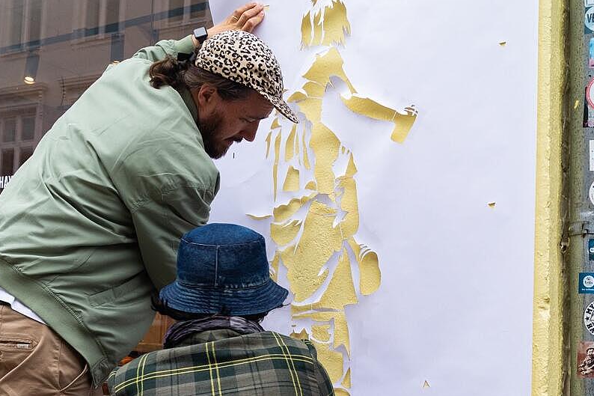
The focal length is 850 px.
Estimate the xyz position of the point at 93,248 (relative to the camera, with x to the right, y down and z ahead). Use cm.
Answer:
(-52, 13, 217)

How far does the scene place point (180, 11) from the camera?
3.34 m

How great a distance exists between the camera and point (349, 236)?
2528 mm

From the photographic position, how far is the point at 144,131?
212 centimetres

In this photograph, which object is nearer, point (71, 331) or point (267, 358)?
point (267, 358)

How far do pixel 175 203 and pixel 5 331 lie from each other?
54 cm

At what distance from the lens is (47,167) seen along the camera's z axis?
2218mm

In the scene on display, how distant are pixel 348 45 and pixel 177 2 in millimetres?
1030

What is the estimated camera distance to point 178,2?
3.35 m

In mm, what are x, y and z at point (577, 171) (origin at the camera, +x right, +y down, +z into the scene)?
(721, -69, 2192)

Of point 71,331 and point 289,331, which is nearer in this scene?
point 71,331

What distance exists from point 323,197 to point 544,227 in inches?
27.2

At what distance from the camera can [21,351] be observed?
6.96 feet

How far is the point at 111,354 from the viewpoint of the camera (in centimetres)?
224

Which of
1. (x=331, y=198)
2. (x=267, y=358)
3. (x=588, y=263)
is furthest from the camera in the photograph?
(x=331, y=198)

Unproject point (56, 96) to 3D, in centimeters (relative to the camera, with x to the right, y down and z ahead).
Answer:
(-101, -43, 354)

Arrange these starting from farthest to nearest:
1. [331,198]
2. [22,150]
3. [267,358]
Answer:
[22,150], [331,198], [267,358]

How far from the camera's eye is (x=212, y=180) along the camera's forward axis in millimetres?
2168

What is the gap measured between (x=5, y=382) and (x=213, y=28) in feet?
4.22

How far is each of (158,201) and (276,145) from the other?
682 millimetres

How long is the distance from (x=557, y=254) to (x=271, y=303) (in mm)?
852

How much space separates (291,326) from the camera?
2.61 metres

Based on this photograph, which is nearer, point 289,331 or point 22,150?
point 289,331
